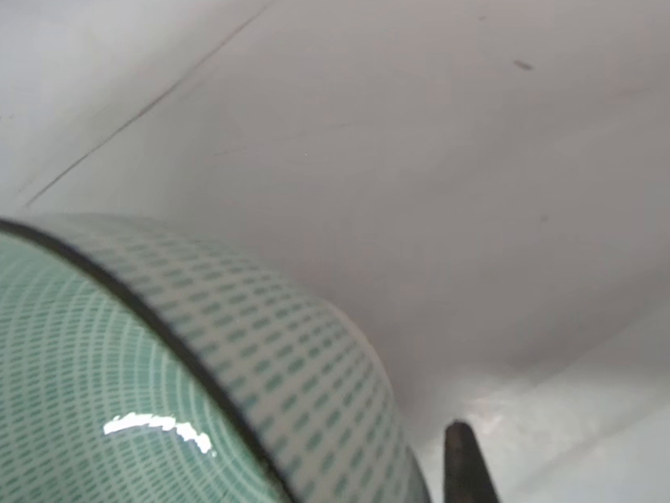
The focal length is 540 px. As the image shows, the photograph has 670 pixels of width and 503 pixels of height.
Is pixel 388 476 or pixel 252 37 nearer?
pixel 388 476

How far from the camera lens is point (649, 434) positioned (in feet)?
0.405

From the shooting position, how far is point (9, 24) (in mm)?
154

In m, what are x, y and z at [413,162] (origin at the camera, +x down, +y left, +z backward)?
(-0.020, -0.019, -0.126)

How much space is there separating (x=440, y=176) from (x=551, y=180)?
26 millimetres

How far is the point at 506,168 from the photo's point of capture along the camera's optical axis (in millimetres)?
119

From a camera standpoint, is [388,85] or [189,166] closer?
[388,85]

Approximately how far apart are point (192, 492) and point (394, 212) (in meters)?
0.079

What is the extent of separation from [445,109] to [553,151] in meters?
0.026

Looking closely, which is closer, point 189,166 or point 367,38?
point 367,38

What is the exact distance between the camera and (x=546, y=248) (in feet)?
0.397

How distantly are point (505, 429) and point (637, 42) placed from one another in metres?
0.090

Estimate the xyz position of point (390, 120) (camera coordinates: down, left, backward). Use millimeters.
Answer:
(-30, -13, -125)

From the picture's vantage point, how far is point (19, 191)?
0.539 feet

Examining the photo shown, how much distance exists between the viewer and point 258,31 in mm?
131

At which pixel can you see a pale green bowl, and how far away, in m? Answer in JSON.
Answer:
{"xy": [74, 444], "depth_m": 0.137}

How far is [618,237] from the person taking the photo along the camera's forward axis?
4.53 inches

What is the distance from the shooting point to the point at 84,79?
15.0 centimetres
